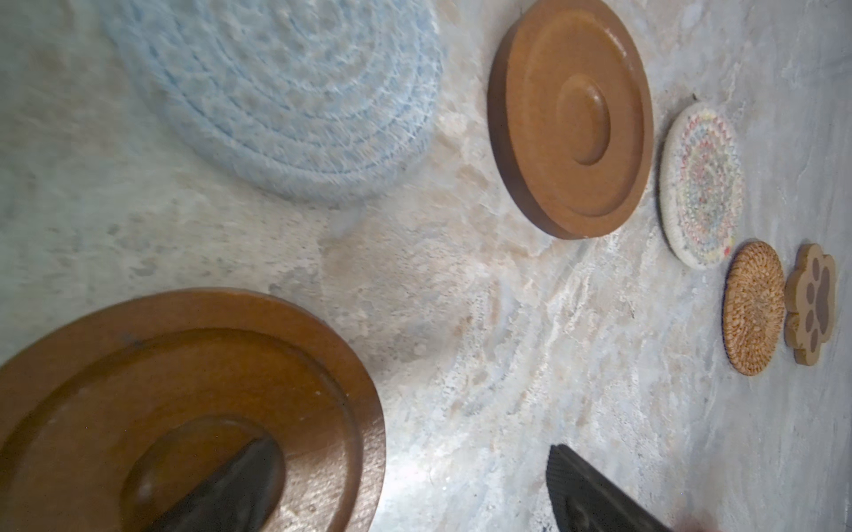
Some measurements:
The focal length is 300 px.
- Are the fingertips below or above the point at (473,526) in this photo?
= Above
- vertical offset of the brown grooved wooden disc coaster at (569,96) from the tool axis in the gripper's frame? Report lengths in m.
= up: 0.098
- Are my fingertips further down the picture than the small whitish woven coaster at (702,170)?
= Yes
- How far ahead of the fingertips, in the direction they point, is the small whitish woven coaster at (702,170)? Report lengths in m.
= 0.152
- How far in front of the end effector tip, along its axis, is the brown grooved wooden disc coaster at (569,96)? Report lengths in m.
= 0.108
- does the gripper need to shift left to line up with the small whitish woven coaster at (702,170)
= No
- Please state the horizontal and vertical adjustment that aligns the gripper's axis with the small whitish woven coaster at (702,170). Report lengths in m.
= right: 0.202; up: 0.060
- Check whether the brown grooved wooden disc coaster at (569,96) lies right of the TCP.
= Yes
